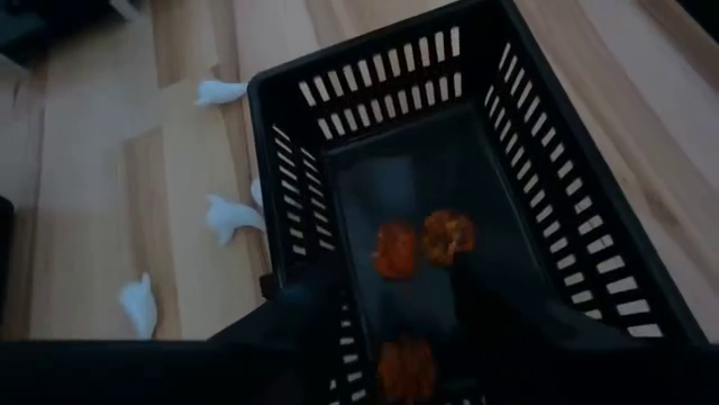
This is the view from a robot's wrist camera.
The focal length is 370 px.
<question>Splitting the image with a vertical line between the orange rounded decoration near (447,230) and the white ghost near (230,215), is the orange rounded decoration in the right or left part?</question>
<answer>right</answer>
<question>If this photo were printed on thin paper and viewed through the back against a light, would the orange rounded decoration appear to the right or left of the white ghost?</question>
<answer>left</answer>
